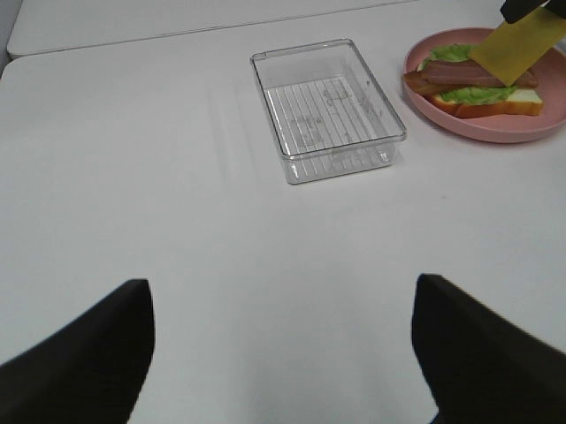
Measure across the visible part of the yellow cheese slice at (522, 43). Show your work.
True size ≈ 5.8 cm
Edge pixels: (503, 22), (537, 59)
Apparent size = sqrt((537 - 503)^2 + (59 - 22)^2) = 50 px
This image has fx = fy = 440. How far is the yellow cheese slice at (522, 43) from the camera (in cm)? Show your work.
Depth = focal length * true size / apparent size = 440 * 5.8 / 50 = 51.0 cm
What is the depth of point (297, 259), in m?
0.411
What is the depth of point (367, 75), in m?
0.514
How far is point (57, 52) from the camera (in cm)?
65.3
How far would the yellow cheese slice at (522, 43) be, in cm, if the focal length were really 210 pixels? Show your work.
Depth = focal length * true size / apparent size = 210 * 5.8 / 50 = 24.4 cm
